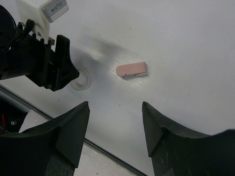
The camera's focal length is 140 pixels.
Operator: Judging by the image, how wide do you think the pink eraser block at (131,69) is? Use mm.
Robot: The pink eraser block at (131,69): about 24 mm.
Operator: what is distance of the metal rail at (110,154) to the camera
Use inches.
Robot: 13.1 in.
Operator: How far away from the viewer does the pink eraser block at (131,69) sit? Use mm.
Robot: Maybe 296 mm.
